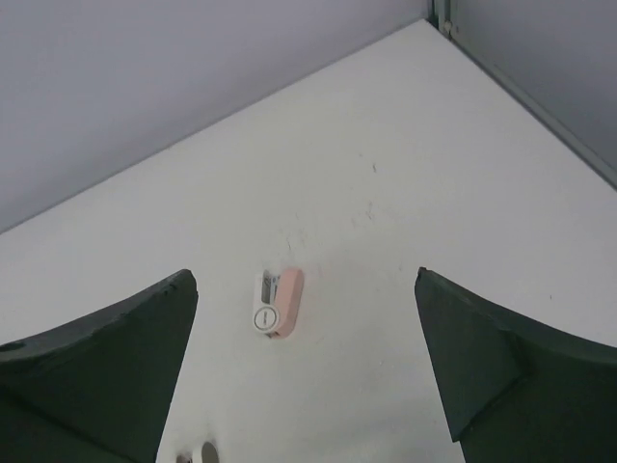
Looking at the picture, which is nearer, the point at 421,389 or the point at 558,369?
the point at 558,369

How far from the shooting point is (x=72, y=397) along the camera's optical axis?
0.236ft

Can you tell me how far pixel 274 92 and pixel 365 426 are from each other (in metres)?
0.444

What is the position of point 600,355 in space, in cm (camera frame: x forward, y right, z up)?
(6.9, 5.4, -2.3)

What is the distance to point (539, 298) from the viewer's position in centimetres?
29.7

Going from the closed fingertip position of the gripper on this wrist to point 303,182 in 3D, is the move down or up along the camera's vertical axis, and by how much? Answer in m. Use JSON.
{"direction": "up", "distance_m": 0.078}

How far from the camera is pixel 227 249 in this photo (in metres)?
0.422

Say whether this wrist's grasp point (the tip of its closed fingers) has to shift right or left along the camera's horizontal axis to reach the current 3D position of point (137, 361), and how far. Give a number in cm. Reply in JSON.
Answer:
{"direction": "left", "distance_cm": 4.4}

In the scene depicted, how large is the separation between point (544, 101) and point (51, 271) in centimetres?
62.9

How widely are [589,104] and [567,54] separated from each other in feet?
0.168

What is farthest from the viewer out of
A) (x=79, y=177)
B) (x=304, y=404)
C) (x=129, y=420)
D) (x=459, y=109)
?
(x=79, y=177)

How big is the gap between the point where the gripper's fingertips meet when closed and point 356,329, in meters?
0.197

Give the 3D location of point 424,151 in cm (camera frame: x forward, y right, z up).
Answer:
(40.8, 12.5, 9.0)

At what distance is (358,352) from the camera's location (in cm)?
32.0

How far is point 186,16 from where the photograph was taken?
43.2 cm

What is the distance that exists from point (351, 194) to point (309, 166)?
0.234ft

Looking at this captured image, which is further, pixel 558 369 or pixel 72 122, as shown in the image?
pixel 72 122

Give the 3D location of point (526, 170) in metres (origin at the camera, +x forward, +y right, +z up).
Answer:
(0.359, 0.209, 0.062)

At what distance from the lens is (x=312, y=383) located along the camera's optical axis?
1.043 ft

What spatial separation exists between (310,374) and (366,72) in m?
0.392

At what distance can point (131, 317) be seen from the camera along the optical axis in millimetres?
96

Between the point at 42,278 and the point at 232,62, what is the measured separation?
0.381 meters

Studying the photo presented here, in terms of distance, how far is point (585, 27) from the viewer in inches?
12.45

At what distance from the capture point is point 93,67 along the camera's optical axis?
44.0 centimetres

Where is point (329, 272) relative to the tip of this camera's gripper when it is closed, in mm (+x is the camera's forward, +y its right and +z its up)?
(218, 20, -20)

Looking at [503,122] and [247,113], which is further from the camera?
[247,113]

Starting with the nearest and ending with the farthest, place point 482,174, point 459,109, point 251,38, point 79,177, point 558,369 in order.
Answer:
point 558,369 → point 482,174 → point 459,109 → point 251,38 → point 79,177
